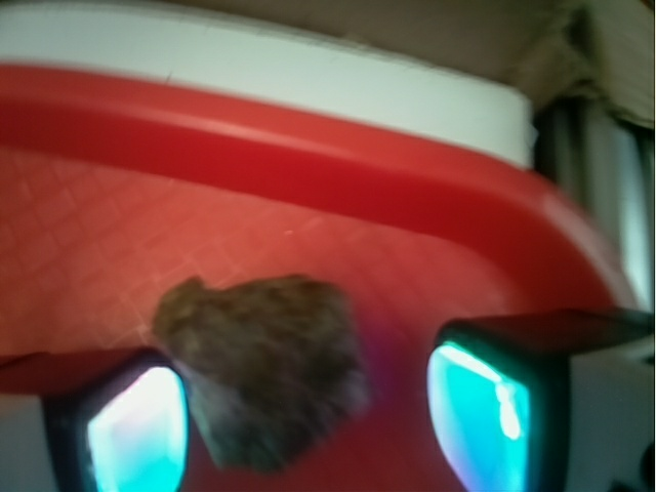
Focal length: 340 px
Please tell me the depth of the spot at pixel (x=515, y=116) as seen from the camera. 0.104 m
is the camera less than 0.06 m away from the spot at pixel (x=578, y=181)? No
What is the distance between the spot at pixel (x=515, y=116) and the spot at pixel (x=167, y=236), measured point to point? 0.110 m
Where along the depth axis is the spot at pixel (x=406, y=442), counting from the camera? 0.078 m
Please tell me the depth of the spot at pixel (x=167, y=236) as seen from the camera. 0.082 m
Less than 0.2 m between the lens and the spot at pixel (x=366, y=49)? Yes
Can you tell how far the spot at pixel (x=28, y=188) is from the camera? 0.081 m
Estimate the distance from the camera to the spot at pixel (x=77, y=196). 0.082 m
